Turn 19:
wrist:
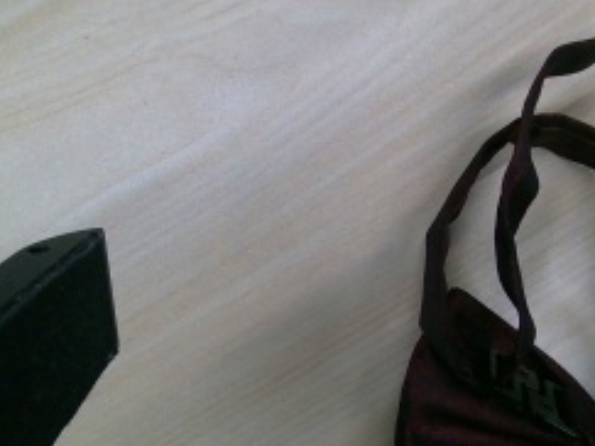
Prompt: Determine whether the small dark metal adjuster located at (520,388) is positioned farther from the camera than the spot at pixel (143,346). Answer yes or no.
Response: No.

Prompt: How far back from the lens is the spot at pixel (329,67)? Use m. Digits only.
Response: 0.160

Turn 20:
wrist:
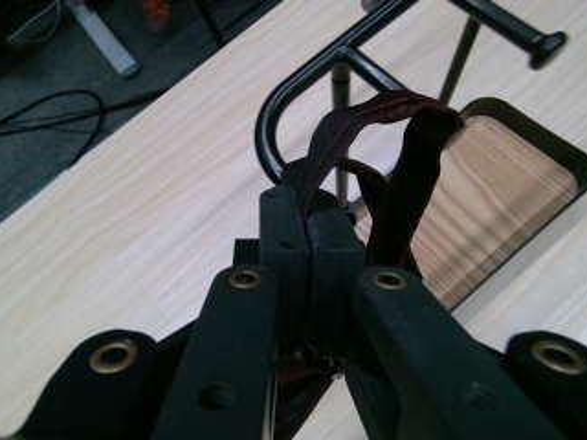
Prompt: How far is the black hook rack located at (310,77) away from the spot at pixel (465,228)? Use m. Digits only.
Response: 0.203

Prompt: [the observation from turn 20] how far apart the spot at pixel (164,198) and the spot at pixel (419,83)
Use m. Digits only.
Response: 0.251

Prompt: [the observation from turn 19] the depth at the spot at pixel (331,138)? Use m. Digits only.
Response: 0.157

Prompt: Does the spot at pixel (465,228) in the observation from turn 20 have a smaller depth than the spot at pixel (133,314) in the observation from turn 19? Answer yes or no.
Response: No.

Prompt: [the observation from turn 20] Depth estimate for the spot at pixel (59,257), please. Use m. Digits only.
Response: 0.351

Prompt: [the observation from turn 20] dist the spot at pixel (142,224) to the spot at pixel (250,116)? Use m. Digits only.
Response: 0.142

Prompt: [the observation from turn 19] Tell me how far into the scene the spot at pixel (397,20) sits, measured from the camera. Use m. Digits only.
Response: 0.161

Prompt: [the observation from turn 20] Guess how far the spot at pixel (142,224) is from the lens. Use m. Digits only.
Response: 0.350

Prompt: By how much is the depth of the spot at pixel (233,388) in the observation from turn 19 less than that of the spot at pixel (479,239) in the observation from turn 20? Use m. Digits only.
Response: 0.144

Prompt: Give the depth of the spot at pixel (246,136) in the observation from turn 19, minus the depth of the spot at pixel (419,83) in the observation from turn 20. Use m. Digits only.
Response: -0.202

